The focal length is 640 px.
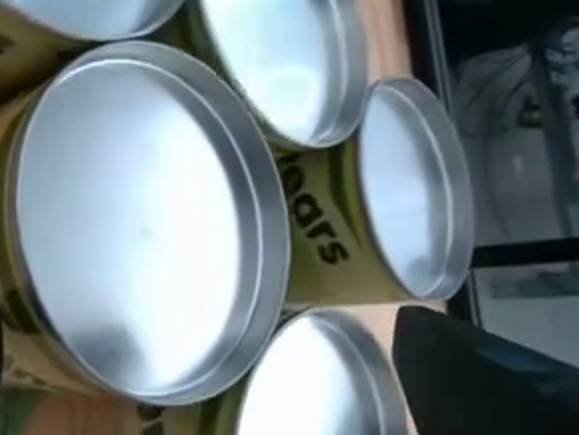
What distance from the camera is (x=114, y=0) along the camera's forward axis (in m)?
0.122

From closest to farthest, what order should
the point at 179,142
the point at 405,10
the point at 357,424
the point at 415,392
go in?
the point at 415,392 → the point at 179,142 → the point at 357,424 → the point at 405,10

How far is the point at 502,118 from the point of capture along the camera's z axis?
10.023 feet

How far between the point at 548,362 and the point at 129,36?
0.088m

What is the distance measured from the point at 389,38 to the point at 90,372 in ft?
1.540

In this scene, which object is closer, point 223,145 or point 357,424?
point 223,145

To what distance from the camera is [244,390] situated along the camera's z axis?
0.136 m

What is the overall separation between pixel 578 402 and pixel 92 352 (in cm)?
7.1

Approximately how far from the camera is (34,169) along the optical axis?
0.343 ft

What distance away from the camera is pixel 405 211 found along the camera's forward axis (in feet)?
0.659

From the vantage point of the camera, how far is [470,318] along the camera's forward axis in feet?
1.690

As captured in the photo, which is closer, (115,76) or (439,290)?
(115,76)

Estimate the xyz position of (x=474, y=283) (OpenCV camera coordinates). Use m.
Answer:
(0.134, 0.049, 0.522)

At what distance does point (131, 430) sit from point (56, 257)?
66 millimetres

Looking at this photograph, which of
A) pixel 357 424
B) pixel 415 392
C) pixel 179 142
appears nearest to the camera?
pixel 415 392

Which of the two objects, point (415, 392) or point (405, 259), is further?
point (405, 259)

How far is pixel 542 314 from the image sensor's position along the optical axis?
9.797 feet

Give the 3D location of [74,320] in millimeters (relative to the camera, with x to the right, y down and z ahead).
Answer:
(-36, 18, 104)

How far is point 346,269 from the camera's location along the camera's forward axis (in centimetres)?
19.6

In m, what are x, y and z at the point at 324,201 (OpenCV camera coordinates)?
(0.009, -0.005, 0.190)

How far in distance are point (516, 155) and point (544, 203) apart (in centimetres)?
31.3

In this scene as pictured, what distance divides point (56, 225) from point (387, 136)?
120mm

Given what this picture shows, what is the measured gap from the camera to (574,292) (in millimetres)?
2934
